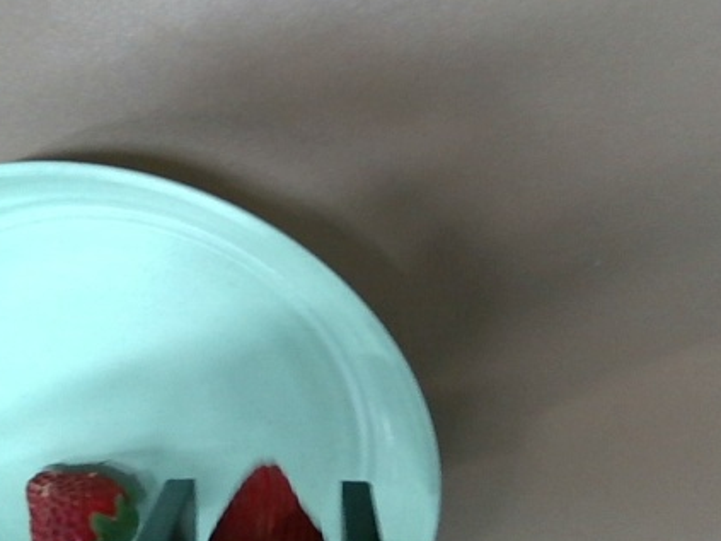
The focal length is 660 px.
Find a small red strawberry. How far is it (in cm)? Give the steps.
Location: (80, 507)
Endpoints: (32, 530), (125, 488)
Span in the image = sqrt((125 - 32)**2 + (530 - 488)**2) = 102 px
Real span ~ 2.9 cm
Distance from the camera = focal length * real span / span in the image = 660 * 2.9 / 102 = 18.8 cm
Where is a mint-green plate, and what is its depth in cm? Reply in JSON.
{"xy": [0, 321], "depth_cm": 19.2}
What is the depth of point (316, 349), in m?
0.187
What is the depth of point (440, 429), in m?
0.206
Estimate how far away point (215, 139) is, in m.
0.176
